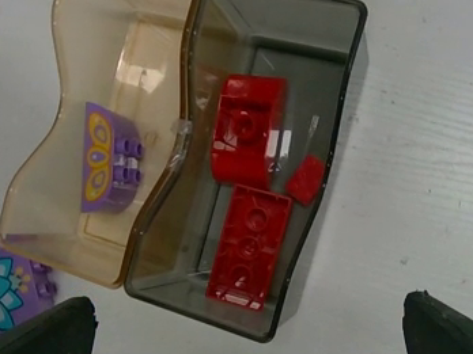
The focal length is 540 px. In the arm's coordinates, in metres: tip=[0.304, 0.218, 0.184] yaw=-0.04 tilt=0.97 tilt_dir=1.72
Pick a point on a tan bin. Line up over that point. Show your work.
Tan bin: pixel (135, 57)
Where the gripper would land: (333, 289)
Offset right in the picture ≈ -0.120 m
Offset up in the picture ≈ 0.144 m
Picture right, in the arm's axes = (cos(yaw), sin(yaw)) = (cos(-0.04), sin(-0.04)) = (0.999, -0.040)
Picture up, in the arm's axes = (-sin(yaw), cos(yaw)) = (0.040, 0.999)
Move = offset right × picture right + offset up × picture up = -0.120 × (0.999, -0.040) + 0.144 × (0.040, 0.999) = (-0.114, 0.149) m
Target = tip + move = (0.304, 0.218) + (-0.114, 0.149) = (0.190, 0.367) m
Length of the move = √((-0.114)² + 0.149²) = 0.188 m
Lined up already (within 0.02 m)? 0.188 ≥ 0.02, so no
